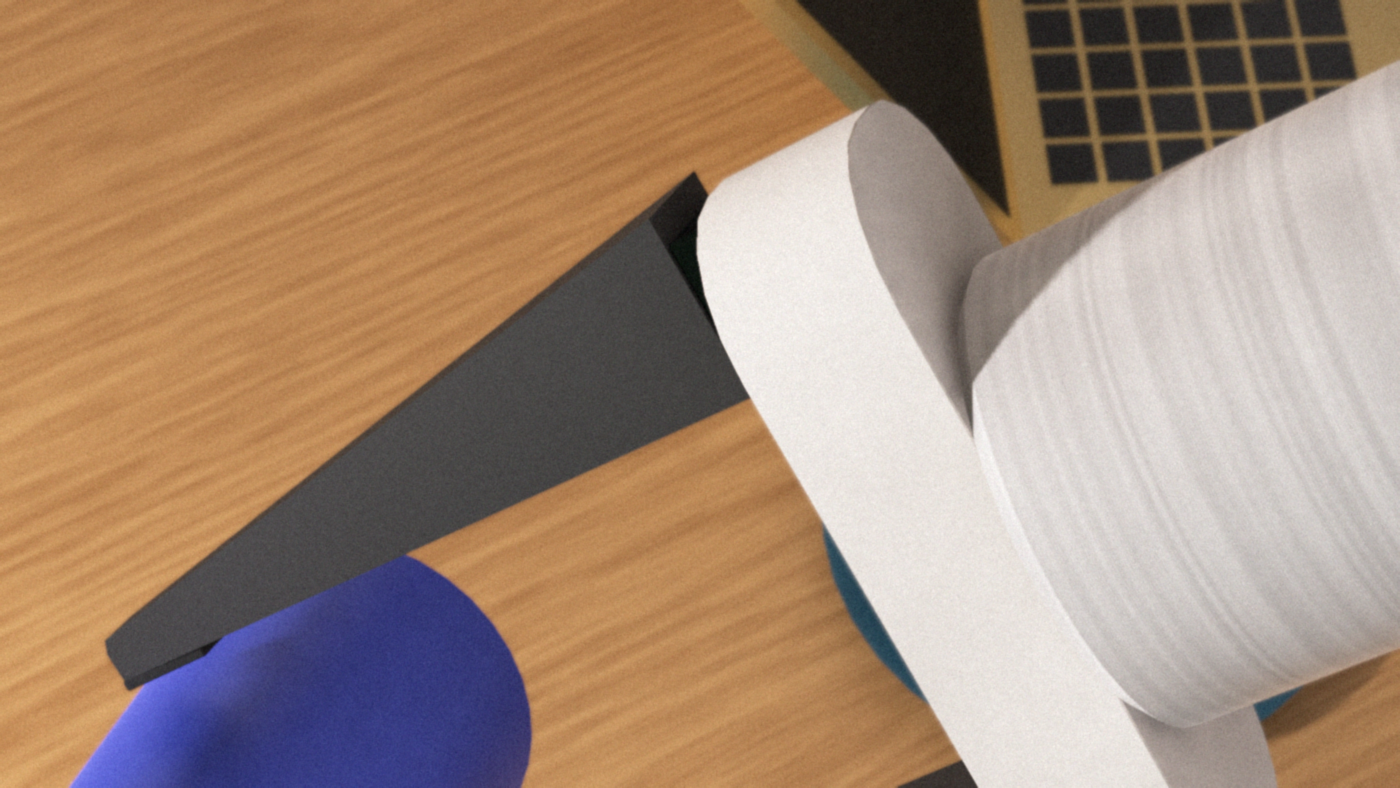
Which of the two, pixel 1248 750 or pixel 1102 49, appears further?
pixel 1102 49

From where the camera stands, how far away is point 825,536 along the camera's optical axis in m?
0.845

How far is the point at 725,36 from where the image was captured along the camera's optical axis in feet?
3.162

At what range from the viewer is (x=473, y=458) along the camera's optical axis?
402 millimetres

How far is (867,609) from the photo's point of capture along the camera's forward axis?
32.82 inches

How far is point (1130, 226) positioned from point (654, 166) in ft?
1.911

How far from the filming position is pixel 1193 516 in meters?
0.345

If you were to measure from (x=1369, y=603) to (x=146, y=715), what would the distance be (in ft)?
0.657

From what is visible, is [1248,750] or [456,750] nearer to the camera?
[1248,750]

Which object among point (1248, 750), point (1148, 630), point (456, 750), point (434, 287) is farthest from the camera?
point (434, 287)

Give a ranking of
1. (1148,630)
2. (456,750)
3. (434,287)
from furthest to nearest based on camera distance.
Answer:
1. (434,287)
2. (456,750)
3. (1148,630)

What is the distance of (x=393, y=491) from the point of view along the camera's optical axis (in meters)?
0.408

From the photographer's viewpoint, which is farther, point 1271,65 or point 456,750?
point 1271,65

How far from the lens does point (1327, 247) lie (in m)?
0.338

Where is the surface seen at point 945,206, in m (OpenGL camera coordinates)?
(0.035, 0.027, -0.389)

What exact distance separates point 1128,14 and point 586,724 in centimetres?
32.2

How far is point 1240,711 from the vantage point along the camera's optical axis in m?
0.411

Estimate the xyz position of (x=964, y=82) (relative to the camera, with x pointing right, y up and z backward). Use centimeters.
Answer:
(8.7, 10.3, -90.6)

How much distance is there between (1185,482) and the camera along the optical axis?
344mm

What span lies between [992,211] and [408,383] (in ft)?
0.647

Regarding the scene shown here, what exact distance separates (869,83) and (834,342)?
0.477 m

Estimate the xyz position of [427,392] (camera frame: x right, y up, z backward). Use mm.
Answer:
(-40, 0, -400)

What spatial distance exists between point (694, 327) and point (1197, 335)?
2.89 inches
